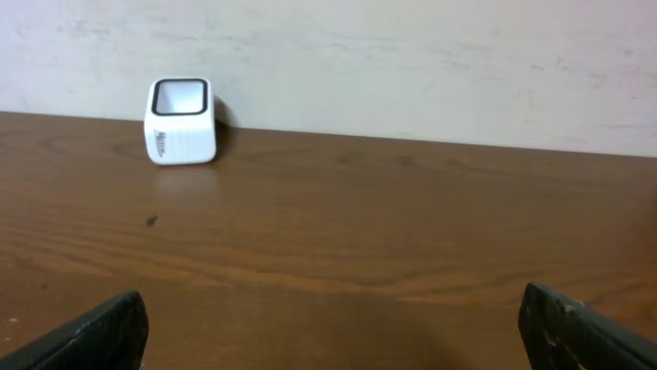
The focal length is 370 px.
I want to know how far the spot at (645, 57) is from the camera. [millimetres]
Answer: 521 mm
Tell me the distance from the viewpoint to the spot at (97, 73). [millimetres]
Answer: 591 mm
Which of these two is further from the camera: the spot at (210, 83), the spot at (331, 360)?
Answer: the spot at (210, 83)
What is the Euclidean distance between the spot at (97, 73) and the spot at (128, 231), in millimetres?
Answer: 356 mm
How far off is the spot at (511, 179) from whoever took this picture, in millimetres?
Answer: 508 mm
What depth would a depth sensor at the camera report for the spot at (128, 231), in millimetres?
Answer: 375 mm
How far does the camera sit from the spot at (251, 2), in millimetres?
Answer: 522 mm
